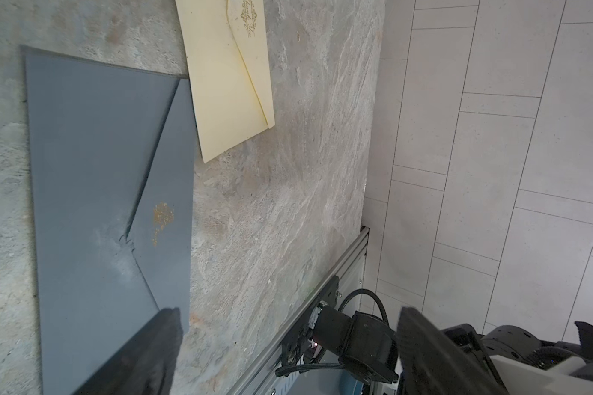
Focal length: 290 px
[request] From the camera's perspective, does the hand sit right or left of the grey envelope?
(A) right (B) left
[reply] (A)
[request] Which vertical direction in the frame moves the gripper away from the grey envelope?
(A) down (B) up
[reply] (A)
